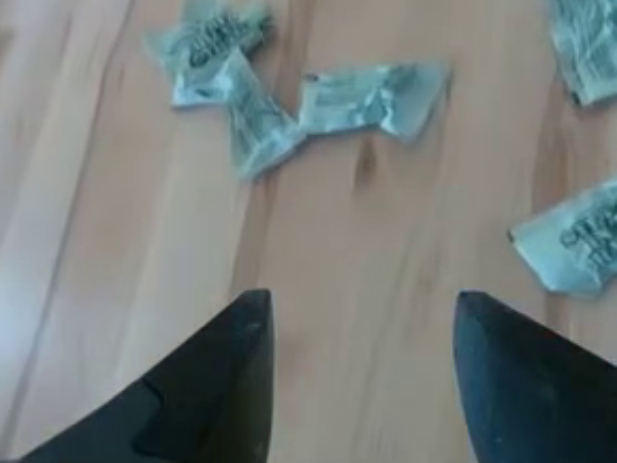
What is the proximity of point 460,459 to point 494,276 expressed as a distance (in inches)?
2.25

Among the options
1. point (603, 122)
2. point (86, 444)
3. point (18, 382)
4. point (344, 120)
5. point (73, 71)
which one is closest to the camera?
point (86, 444)

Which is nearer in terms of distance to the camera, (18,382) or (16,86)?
(18,382)

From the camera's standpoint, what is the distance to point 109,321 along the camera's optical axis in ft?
0.928

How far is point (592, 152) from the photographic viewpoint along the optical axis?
0.222m

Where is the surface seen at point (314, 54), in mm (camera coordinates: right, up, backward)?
(3, 73, -284)

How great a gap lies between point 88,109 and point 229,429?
0.288 m

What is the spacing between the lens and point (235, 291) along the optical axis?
262mm

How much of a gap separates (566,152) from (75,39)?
0.254m

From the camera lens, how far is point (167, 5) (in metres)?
0.333

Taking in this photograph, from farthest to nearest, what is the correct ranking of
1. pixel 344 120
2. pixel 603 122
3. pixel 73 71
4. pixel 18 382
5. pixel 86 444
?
1. pixel 73 71
2. pixel 18 382
3. pixel 344 120
4. pixel 603 122
5. pixel 86 444

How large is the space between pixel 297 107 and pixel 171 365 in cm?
21.0

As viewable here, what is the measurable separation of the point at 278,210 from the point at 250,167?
0.021 metres

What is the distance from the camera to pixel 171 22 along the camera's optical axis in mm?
327

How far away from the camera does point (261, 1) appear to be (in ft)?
1.006

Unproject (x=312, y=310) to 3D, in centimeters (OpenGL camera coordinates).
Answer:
(0.1, -2.8, -24.6)

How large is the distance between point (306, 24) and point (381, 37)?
3.7cm

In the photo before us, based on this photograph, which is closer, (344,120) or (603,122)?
(603,122)

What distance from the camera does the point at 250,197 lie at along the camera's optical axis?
0.897ft

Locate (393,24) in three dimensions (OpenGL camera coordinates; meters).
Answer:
(0.034, 0.082, -0.272)

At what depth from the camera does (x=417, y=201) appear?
0.243m

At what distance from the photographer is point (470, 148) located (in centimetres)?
24.1

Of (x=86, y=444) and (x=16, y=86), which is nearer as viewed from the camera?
(x=86, y=444)
